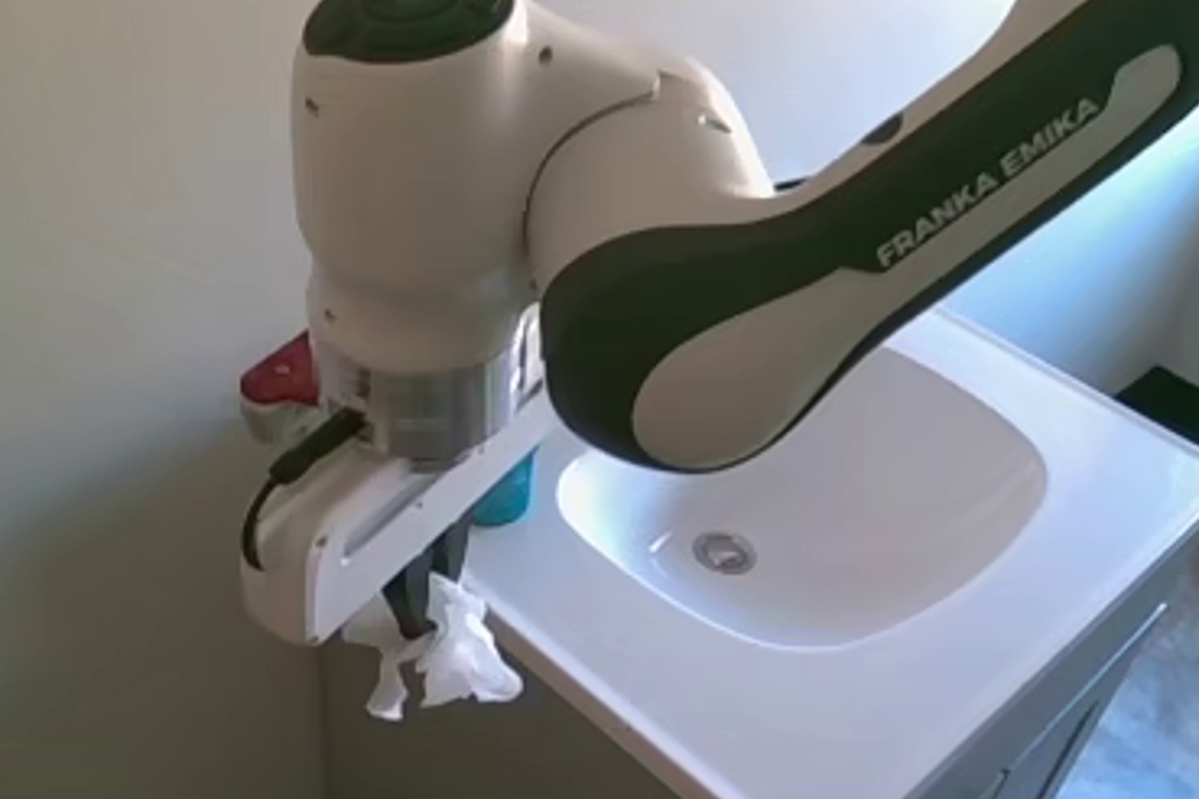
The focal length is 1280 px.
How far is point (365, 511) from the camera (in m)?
0.539
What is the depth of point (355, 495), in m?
0.527
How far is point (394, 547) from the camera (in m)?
0.576
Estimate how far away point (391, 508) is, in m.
0.562
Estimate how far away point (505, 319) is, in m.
0.508
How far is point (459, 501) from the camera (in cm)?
60.8
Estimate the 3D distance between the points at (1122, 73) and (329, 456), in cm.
31.9
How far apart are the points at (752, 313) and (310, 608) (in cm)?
24.0
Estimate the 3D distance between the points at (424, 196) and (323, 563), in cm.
16.4
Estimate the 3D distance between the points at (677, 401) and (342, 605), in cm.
21.5
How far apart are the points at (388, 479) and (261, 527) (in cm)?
5.9
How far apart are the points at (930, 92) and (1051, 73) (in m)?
0.036
